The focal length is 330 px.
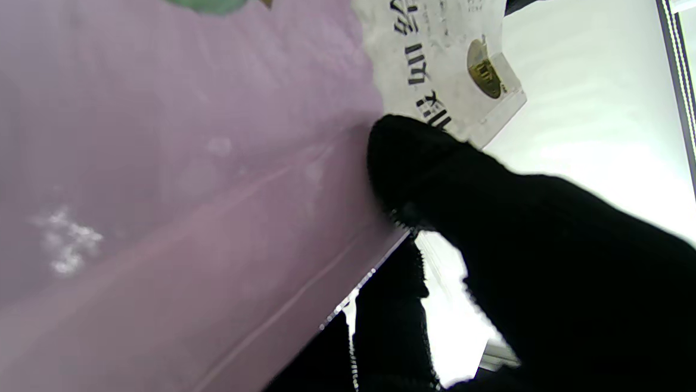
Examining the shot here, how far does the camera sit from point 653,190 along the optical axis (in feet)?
3.531

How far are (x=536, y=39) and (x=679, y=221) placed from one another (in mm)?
730

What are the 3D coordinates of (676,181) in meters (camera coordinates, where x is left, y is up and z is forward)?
(-0.998, 0.044, 1.029)

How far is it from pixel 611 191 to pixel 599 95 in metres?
0.337

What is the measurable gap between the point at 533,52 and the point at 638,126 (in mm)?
392

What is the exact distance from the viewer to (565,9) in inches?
40.37

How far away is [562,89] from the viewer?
1134 millimetres

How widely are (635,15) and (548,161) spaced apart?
514mm

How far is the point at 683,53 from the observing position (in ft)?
2.980

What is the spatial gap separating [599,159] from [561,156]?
118 mm

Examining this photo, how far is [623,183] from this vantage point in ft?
3.703

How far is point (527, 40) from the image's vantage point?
3.691 ft

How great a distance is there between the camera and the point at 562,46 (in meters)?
1.076

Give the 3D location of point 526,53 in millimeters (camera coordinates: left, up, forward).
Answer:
(-617, 495, 1146)

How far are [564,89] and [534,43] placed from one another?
183 millimetres

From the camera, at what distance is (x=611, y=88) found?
1043 mm

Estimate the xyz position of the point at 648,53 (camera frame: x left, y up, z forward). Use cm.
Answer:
(-85.7, 40.8, 95.4)

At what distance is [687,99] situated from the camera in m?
0.937
